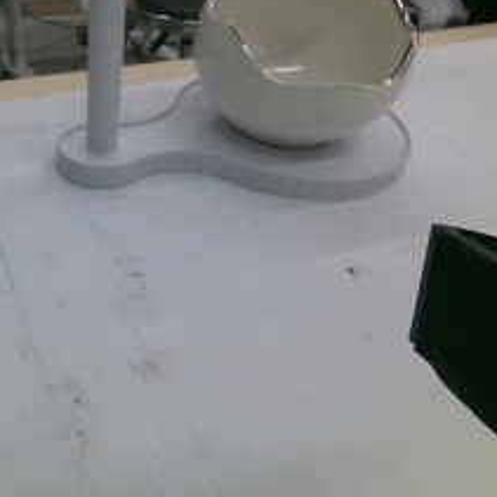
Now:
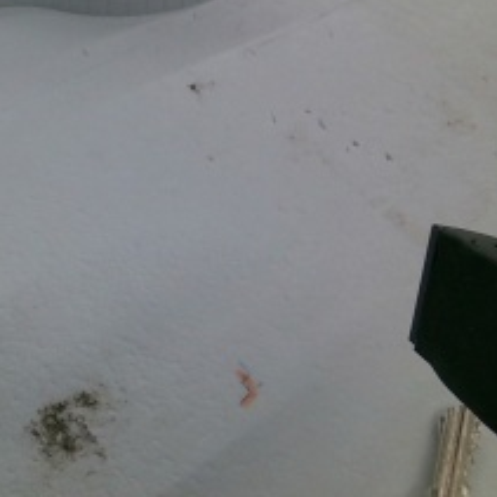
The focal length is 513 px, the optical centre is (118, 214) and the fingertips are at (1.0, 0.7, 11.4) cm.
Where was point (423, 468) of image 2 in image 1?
out of view
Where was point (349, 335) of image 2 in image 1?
out of view
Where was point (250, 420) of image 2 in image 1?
out of view
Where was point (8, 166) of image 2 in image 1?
[189, 304]
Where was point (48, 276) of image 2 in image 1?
[220, 408]
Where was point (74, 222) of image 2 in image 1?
[244, 365]
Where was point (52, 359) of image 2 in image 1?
[221, 484]
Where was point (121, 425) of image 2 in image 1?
out of view
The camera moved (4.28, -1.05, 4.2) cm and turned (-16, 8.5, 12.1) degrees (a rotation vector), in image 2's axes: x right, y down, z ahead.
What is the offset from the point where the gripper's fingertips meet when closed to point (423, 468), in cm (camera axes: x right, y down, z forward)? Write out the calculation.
In image 1: out of view, so can't triangulate
Depth by eye ≈ 14.4 cm
Right of the camera ≈ 8.7 cm
Down from the camera ≈ 7.2 cm
From the fingertips = (right, down, depth) − fingertips = (8.7, 7.2, 14.4) − (1.0, 0.7, 11.4) = (7.7, 6.5, 3.0) cm
Between the fingers? no
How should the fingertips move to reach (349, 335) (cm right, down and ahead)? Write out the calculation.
In image 1: out of view, so can't triangulate
Depth by eye ≈ 16.7 cm
Right of the camera = (x − centre x) × depth ÷ focal length = (349 − 118) × 16.7 ÷ 513 = 7.5 cm
Down from the camera = (y − centre y) × depth ÷ focal length = (335 − 214) × 16.7 ÷ 513 = 3.9 cm
From the fingertips = (right, down, depth) − fingertips = (7.5, 3.9, 16.7) − (1.0, 0.7, 11.4) = (6.5, 3.2, 5.3) cm
Between the fingers? no
